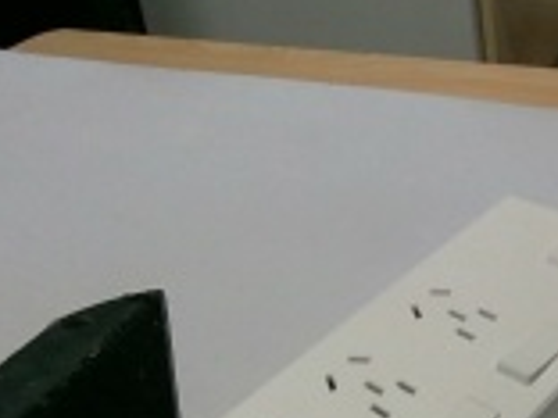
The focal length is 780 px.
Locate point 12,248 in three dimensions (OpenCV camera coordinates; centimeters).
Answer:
(-13.4, 2.2, 44.5)

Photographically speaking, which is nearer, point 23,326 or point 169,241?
point 23,326

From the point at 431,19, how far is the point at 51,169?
1.229 m

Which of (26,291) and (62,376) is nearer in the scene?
(62,376)

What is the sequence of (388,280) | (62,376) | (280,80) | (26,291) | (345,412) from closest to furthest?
(62,376)
(345,412)
(388,280)
(26,291)
(280,80)

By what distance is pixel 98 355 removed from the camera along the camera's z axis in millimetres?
84

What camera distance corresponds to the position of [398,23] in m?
1.650

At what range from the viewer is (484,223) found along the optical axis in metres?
0.324

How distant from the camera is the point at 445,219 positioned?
1.230 feet

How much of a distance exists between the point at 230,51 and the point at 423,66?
7.22 inches

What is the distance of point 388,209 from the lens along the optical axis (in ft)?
1.296

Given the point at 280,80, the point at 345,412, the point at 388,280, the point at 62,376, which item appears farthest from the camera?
the point at 280,80

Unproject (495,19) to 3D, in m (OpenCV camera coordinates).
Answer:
(0.440, -0.388, 1.562)

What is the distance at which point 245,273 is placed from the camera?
0.376m

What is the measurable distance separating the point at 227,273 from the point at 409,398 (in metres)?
0.149

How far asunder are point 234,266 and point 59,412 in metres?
0.307

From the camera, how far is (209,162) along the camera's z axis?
48.2 cm

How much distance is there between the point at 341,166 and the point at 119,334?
36.2 centimetres

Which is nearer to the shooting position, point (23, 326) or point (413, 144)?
point (23, 326)

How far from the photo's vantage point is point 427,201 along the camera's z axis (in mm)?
391

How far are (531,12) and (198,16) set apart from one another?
768 millimetres

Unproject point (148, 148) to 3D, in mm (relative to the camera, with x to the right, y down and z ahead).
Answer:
(-77, -37, 516)

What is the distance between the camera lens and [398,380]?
0.258 meters
